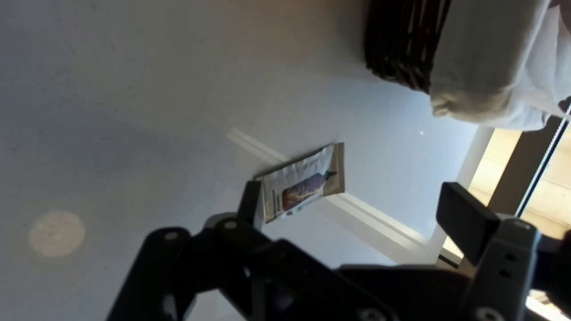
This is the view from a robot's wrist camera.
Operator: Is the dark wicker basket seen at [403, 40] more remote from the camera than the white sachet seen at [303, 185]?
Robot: no
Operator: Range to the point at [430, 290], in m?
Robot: 0.087m from the camera.
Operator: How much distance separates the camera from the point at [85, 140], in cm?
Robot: Roughly 11.9cm from the viewpoint.
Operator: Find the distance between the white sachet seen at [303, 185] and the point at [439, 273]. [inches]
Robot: Around 5.3in.
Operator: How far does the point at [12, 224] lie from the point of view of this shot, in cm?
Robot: I'd estimate 11.4cm.
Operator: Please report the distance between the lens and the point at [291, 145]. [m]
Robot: I'd estimate 0.199m.
